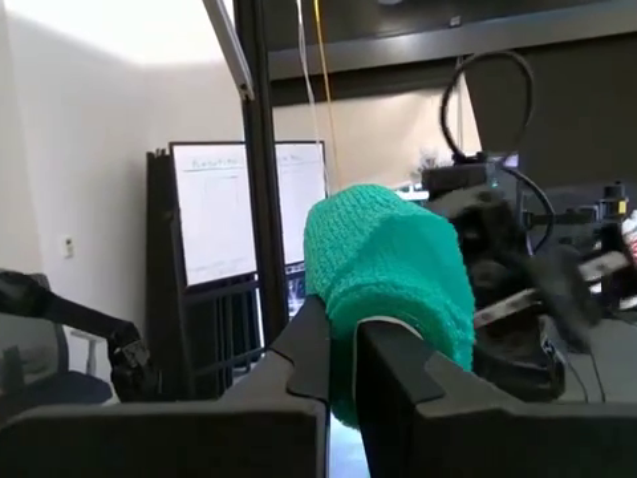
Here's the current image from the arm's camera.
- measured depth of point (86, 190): 103.3 inches.
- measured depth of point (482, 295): 11.3 inches.
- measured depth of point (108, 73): 110.9 inches.
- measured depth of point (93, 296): 103.0 inches.
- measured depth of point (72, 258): 98.5 inches.
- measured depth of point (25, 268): 91.6 inches.
